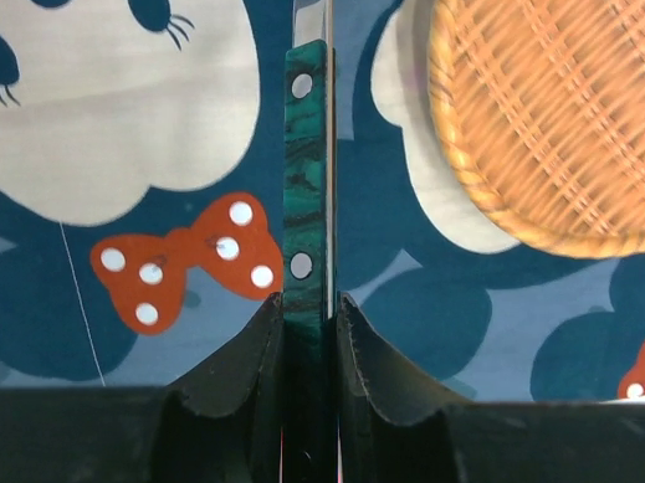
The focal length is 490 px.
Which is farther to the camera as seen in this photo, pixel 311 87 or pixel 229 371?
pixel 311 87

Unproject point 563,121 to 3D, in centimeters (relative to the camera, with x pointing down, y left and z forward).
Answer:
(-4.9, -9.8, 19.9)

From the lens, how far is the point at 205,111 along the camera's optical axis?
181mm

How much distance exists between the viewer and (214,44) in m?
0.17

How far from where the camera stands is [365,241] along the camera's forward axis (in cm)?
21.4

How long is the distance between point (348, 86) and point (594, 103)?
0.335 ft

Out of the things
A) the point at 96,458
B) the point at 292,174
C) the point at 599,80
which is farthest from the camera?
the point at 599,80

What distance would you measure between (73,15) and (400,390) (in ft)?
0.53

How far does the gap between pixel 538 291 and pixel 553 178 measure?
6.3 centimetres

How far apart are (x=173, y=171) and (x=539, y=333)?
19.6cm

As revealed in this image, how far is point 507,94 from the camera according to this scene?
0.618ft

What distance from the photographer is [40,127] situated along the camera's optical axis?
6.80 inches

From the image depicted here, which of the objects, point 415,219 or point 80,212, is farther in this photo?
point 415,219

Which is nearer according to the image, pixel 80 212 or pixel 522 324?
pixel 80 212

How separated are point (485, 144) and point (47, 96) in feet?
0.54

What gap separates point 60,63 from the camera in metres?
0.17

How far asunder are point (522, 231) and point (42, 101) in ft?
0.63

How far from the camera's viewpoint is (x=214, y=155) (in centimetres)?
18.8

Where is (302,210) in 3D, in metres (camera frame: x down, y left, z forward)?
(-0.008, 0.005, 0.118)

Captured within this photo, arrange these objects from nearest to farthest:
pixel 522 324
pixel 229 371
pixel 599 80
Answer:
1. pixel 229 371
2. pixel 599 80
3. pixel 522 324

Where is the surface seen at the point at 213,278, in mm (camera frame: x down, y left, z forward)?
(16, 48, 210)

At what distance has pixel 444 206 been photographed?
0.700ft

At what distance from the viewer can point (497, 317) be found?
243 millimetres
